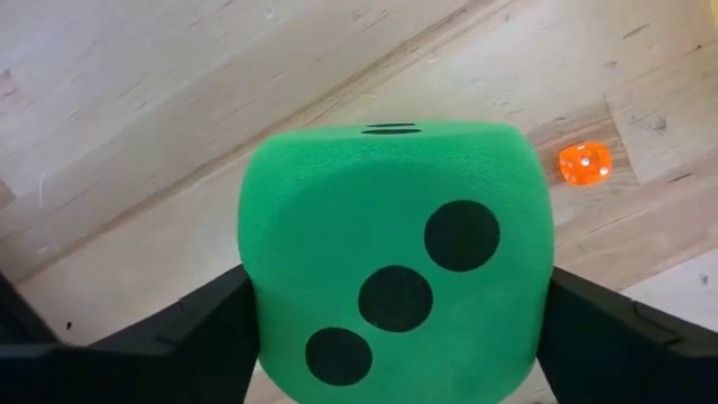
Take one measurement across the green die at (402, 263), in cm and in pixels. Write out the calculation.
Actual size ≈ 7.3 cm
Edge pixels: (242, 263), (552, 263)
Size in pixels = 552 − 242 = 310 px
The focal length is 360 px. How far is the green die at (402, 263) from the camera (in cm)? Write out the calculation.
Depth = focal length × actual size / size in pixels = 360 × 7.3 / 310 = 8.5 cm
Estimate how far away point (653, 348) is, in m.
0.06
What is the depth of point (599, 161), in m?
0.14
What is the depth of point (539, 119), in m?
0.15
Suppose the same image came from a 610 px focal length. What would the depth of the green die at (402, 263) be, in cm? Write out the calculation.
Depth = focal length × actual size / size in pixels = 610 × 7.3 / 310 = 14.4 cm
